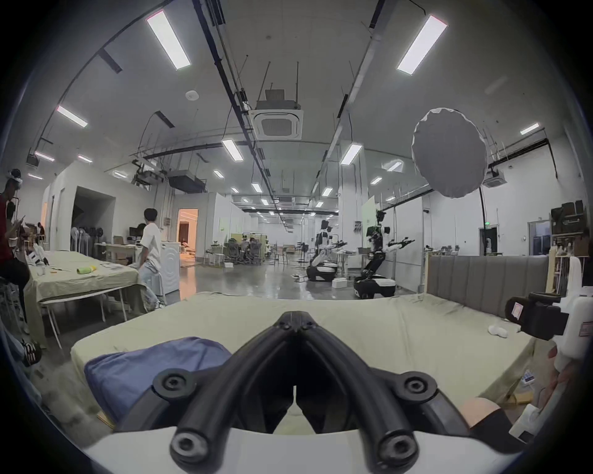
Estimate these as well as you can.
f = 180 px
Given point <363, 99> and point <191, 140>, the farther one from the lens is point <191, 140>.
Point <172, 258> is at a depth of 7.9 feet.
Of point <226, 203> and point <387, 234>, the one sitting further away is point <226, 203>.
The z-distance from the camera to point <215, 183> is 27.3 feet.
